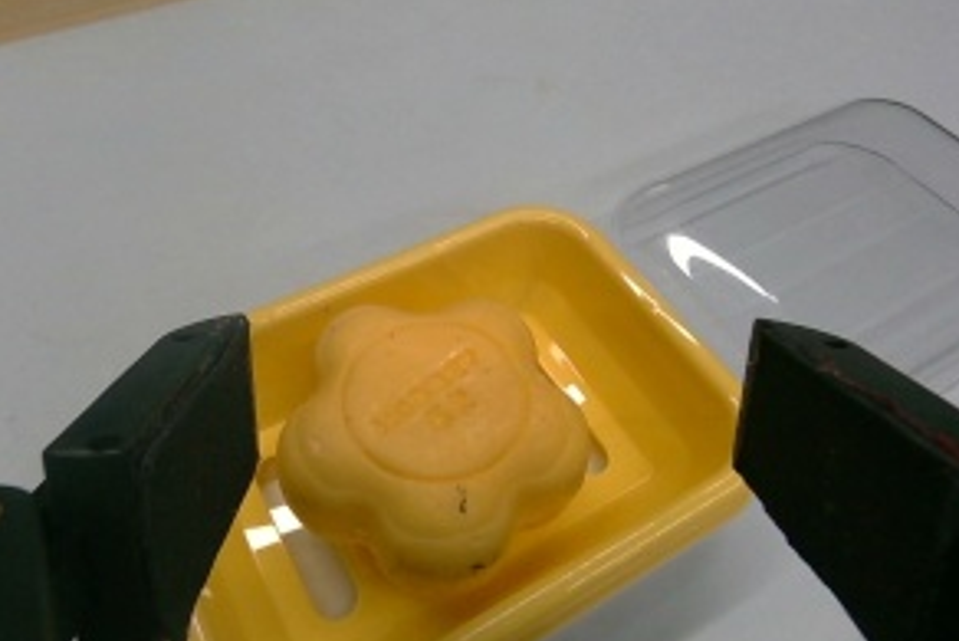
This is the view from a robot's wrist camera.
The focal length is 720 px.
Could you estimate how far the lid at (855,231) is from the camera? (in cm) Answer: Approximately 24.1cm.
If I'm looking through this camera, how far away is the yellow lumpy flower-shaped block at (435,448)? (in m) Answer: Approximately 0.139m.
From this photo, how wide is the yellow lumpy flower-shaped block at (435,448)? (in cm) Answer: Approximately 6.3cm.
